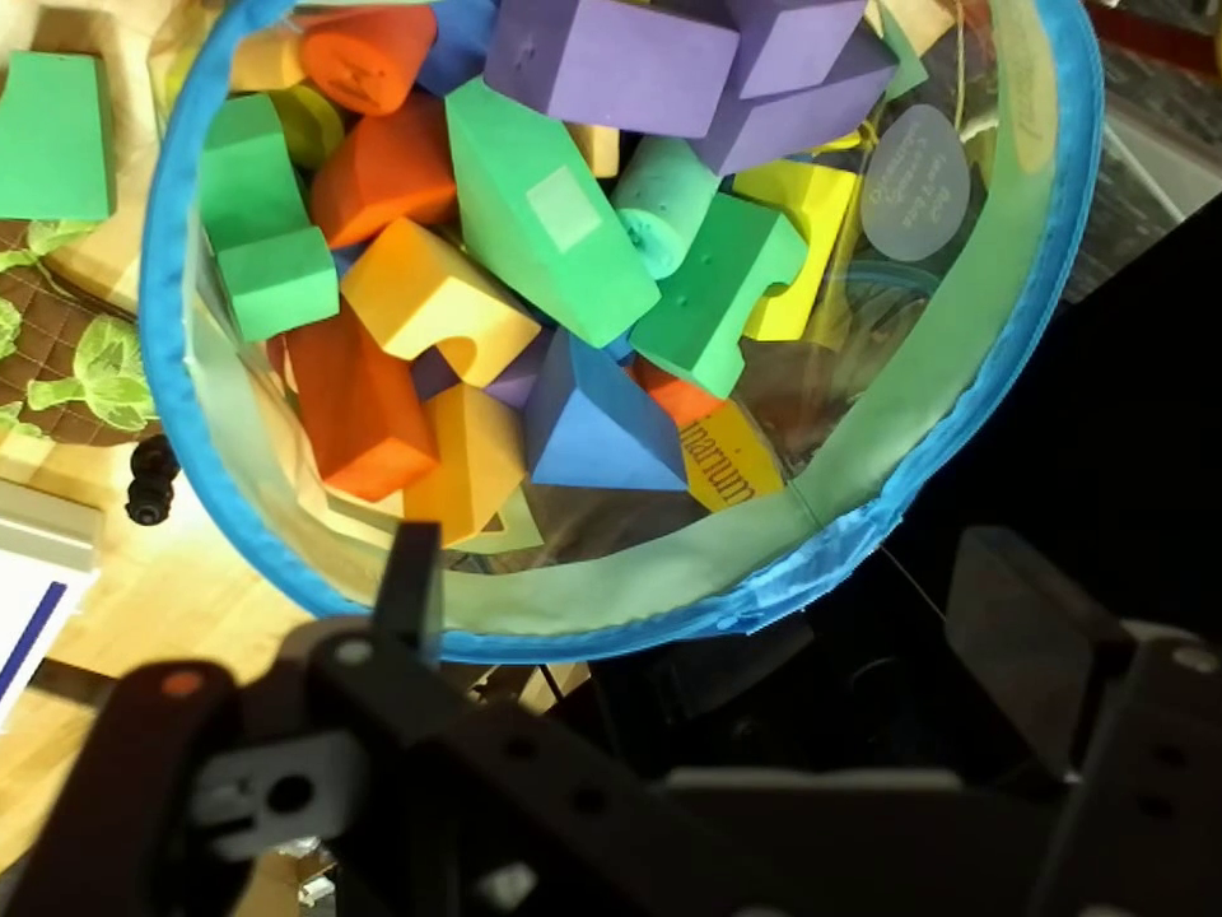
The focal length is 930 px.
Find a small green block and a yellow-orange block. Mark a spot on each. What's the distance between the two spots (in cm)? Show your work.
Small green block: at (542, 227), depth ≈ 35.0 cm
Yellow-orange block: at (423, 297), depth ≈ 34.6 cm
Offset in the image plane ≈ 5.2 cm
Depth offset = 35.0 − 34.6 = 0.4 cm
Distance = √(offset in the image plane² + depth offset²) = √(5.2² + 0.4²) = 5.2 cm
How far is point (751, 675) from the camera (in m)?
1.12
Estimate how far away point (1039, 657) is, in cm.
13.3
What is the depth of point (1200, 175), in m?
1.30
